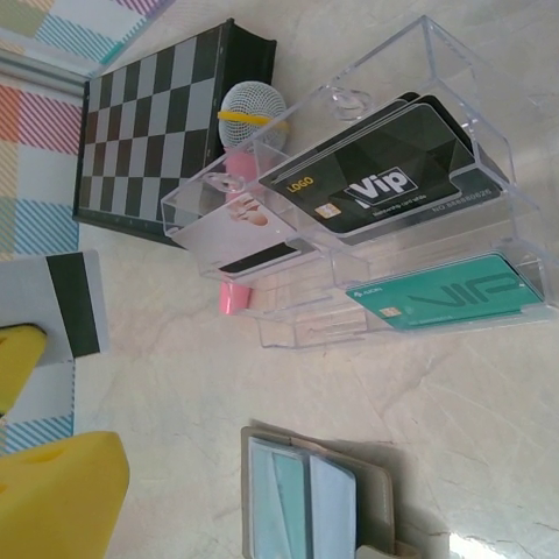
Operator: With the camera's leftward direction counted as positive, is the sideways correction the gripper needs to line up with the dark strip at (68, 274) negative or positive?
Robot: positive
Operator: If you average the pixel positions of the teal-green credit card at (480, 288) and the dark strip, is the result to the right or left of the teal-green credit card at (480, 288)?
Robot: left
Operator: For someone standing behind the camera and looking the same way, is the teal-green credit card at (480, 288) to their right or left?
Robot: right
